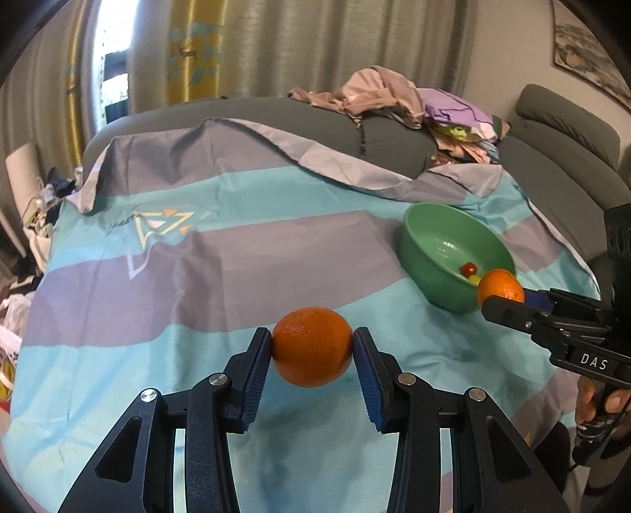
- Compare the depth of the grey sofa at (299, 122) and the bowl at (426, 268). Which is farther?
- The grey sofa.
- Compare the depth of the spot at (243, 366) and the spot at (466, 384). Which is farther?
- The spot at (466, 384).
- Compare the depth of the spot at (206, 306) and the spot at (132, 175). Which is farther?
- The spot at (132, 175).
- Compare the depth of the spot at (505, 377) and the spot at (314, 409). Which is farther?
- The spot at (505, 377).
